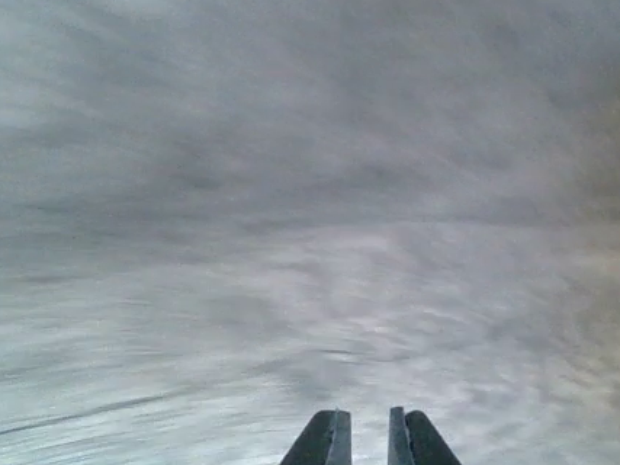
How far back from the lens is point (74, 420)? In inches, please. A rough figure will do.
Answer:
About 6 in
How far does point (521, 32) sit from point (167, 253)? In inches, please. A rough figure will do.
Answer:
About 6 in
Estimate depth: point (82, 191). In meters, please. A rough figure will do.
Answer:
About 0.17 m
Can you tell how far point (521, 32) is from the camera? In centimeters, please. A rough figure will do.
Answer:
About 22 cm
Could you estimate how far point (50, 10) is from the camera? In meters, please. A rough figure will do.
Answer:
About 0.18 m
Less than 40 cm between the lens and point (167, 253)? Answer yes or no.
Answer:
Yes
